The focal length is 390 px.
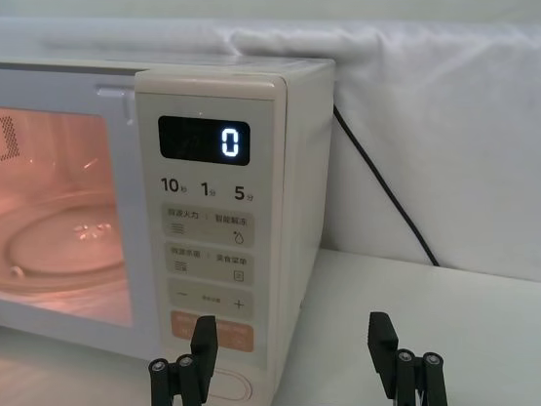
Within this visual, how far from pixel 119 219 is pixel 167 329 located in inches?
3.31

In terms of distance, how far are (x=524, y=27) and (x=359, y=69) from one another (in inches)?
6.72

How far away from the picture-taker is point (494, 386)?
1.100 feet

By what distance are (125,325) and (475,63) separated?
42.4 centimetres

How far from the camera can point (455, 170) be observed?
1.497ft

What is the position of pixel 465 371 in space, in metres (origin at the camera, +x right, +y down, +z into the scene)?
(0.179, 0.155, 0.350)

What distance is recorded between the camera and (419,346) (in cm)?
37.7

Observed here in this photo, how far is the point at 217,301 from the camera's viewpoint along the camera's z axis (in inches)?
9.65

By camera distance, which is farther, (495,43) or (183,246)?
(495,43)

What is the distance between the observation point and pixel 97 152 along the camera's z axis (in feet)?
1.91

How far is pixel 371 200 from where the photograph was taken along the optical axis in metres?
0.51

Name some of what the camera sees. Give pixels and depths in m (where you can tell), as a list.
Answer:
- button (227, 387): 0.273 m
- black cable (386, 188)

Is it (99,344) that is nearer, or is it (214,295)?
(214,295)

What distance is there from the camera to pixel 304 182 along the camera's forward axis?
306 mm

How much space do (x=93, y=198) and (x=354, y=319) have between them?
1.270 feet

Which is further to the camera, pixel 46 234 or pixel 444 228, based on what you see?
pixel 444 228

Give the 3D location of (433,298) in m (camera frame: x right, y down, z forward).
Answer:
(0.192, 0.112, 0.451)

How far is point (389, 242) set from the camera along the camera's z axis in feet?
1.72
